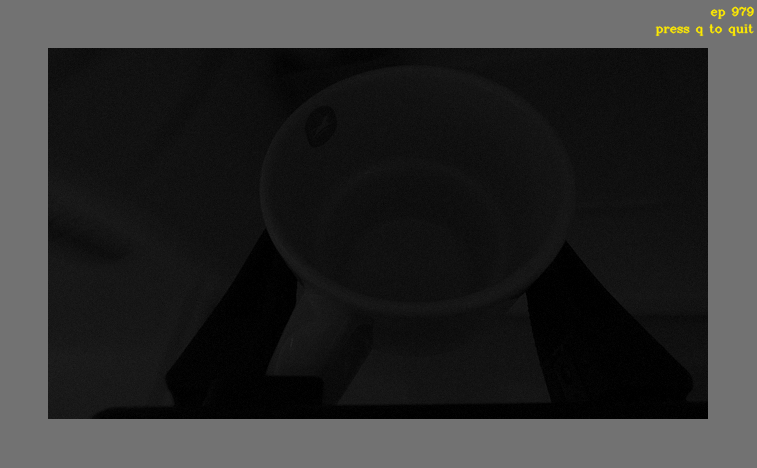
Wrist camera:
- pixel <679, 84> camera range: 23.5cm
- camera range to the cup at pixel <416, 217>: 13.5cm
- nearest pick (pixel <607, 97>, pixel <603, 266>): pixel <603, 266>
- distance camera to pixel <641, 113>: 23.4cm
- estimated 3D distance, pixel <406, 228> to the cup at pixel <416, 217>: 0.6cm
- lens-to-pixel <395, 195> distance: 13.1cm
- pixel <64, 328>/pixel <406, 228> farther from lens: pixel <64, 328>
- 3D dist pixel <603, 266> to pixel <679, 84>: 15.3cm
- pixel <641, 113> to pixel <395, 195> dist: 21.7cm
